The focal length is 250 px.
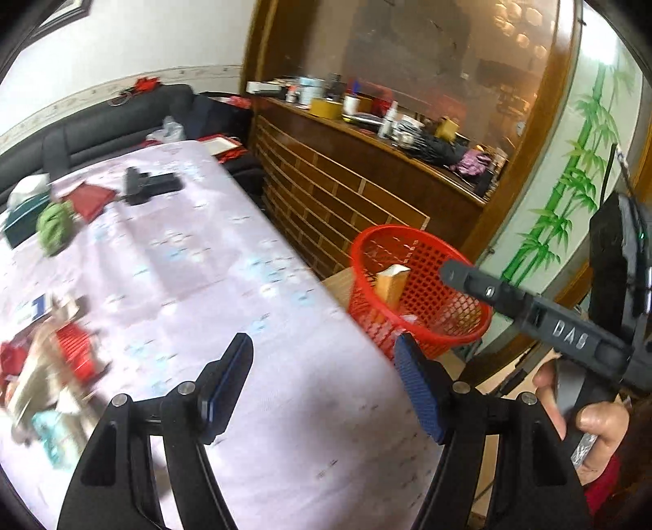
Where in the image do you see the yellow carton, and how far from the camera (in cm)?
[389,285], 38.9 cm

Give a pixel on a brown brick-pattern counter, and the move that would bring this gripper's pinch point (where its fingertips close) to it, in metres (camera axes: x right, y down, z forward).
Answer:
(346, 192), offset (0.065, -0.267, 0.576)

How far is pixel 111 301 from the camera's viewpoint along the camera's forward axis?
0.209 metres

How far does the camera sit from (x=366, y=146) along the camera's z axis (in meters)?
0.589

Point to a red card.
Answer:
(90, 200)

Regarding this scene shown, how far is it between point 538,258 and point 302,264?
59.7 centimetres

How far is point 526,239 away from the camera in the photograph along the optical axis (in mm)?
487

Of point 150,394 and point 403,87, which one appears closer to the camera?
point 150,394

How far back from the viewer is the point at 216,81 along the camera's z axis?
1175 mm

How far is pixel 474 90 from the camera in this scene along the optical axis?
1.440 ft

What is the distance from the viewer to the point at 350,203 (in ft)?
2.351

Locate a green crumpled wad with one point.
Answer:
(55, 226)

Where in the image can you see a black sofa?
[102, 126]

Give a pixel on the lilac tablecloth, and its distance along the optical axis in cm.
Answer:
(196, 277), 26.6 cm

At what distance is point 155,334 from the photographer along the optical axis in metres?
0.204

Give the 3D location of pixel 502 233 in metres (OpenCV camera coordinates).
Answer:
(0.472, -0.101, 0.541)

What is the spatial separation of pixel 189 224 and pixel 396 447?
38.0cm

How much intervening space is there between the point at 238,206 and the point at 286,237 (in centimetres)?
68.2

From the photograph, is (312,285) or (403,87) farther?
(403,87)

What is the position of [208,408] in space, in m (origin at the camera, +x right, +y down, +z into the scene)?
(-0.037, 0.043, 0.064)

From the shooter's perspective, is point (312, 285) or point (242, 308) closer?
point (242, 308)

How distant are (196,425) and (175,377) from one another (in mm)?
161

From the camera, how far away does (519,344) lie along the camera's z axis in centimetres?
45.8
